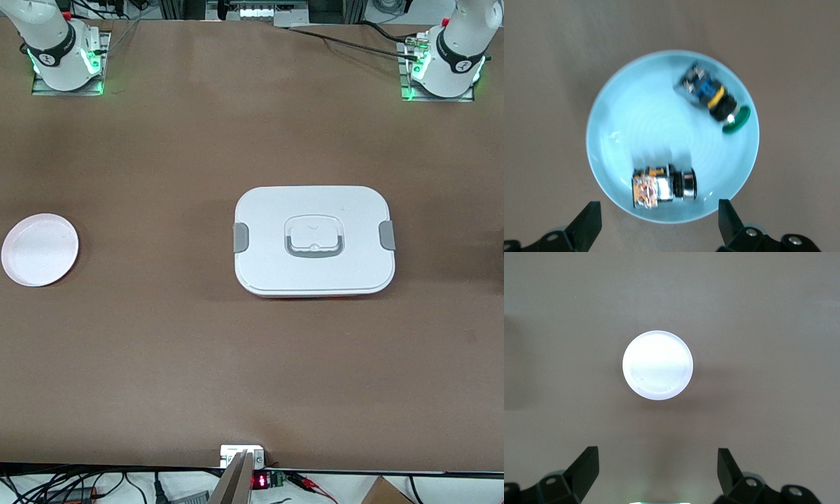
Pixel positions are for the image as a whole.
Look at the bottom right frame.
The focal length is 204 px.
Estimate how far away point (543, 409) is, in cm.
57.2
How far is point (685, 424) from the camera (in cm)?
59.1
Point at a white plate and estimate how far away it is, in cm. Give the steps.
Location: (657, 365)
Edge pixels: (632, 340), (682, 390)
Span in pixels = sqrt((682 - 632)^2 + (390 - 340)^2) = 71 px
Actual span: about 18.7 cm
Distance from the camera = focal length * actual span / span in pixels = 204 * 18.7 / 71 = 53.7 cm
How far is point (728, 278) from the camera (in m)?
0.507
